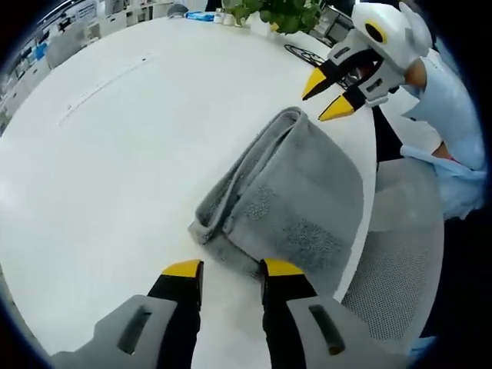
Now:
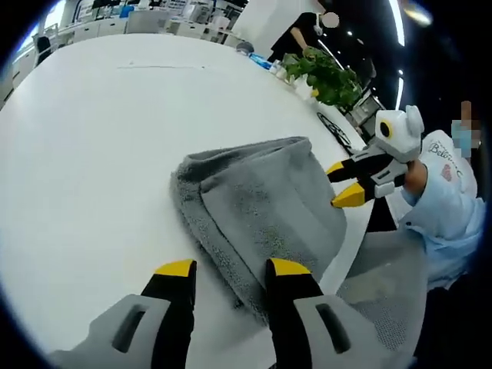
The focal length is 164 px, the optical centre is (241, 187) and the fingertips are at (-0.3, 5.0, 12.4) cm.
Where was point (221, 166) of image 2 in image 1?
[233, 199]
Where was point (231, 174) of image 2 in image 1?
[246, 203]
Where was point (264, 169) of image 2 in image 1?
[275, 176]
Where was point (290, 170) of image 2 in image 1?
[296, 157]
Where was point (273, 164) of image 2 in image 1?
[282, 164]
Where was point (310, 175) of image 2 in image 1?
[317, 150]
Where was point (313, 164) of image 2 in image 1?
[316, 136]
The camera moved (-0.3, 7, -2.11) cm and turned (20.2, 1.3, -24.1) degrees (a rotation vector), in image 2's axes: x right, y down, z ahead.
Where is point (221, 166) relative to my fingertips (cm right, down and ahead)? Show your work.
Same point in image 1: (233, 199)
Lens distortion: small
Corrected for the turn = (233, 199) rotated by (-20.2, -1.3, 24.1) degrees = (211, 254)
Shift in y = 254 - 166 = 88 px
Pixels from centre = 254 - 187 = 67 px
Depth = (focal length * move down - pixels from centre * move ahead) / shift = (164 * 7 - 67 * (-2.11)) / 88 = (1148 - (-141.37)) / 88 = 1289.37 / 88 = 14.7 cm
Right of the camera = (x - centre x) * depth / focal length = (221 - 241) * 14.7 / 164 = -1.8 cm
Down from the camera = (y - centre y) * depth / focal length = (166 - 187) * 14.7 / 164 = -1.9 cm
From the fingertips = (right, down, depth) - fingertips = (-1.8, -1.9, 14.7) - (-0.3, 5.0, 12.4) = (-1.5, -6.9, 2.3) cm
Is that point where the fingertips would close? no
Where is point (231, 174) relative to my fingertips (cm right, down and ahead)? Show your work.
Same point in image 1: (246, 203)
Lens distortion: small
Corrected for the turn = (246, 203) rotated by (-20.2, -1.3, 24.1) degrees = (222, 264)
Shift in y = 264 - 174 = 90 px
Pixels from centre = 264 - 187 = 77 px
Depth = (focal length * move down - pixels from centre * move ahead) / shift = (164 * 7 - 77 * (-2.11)) / 90 = (1148 - (-162.47)) / 90 = 1310.47 / 90 = 14.6 cm
Right of the camera = (x - centre x) * depth / focal length = (231 - 241) * 14.6 / 164 = -0.9 cm
Down from the camera = (y - centre y) * depth / focal length = (174 - 187) * 14.6 / 164 = -1.2 cm
From the fingertips = (right, down, depth) - fingertips = (-0.9, -1.2, 14.6) - (-0.3, 5.0, 12.4) = (-0.6, -6.2, 2.2) cm
Is that point where the fingertips would close? no
